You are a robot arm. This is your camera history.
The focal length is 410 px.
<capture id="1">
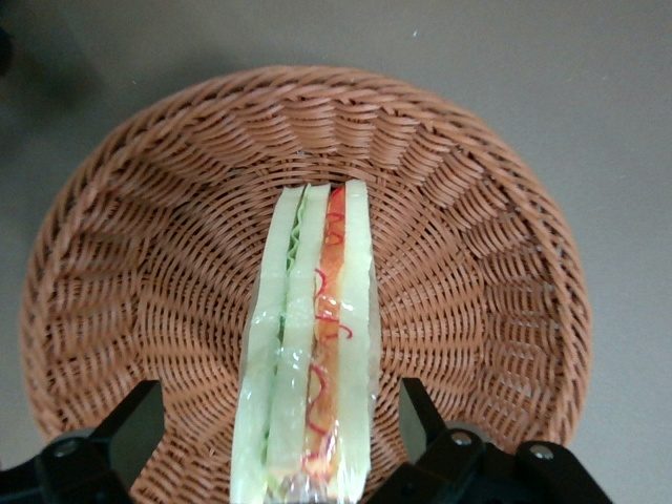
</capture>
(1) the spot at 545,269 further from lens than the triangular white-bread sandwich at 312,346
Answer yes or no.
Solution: yes
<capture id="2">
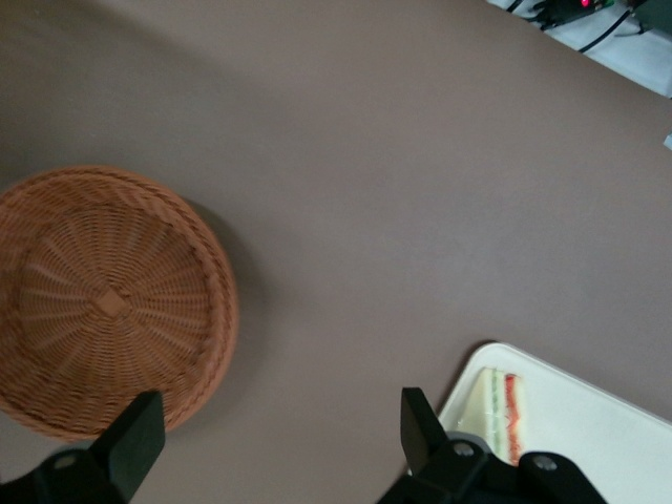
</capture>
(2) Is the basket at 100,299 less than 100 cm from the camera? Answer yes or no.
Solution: yes
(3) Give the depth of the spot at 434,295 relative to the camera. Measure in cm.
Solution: 47.6 cm
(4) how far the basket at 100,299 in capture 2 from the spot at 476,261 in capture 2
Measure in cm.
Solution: 42.9 cm
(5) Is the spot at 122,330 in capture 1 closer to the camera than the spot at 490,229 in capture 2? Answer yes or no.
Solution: yes
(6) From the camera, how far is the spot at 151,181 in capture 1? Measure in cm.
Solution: 20.8 cm
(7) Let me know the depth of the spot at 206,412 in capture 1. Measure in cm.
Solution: 25.5 cm
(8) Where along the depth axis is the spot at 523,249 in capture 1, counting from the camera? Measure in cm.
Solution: 20.9 cm
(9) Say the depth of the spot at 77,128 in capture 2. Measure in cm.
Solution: 44.7 cm
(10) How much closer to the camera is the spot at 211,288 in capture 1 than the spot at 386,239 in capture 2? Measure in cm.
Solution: 22.6 cm
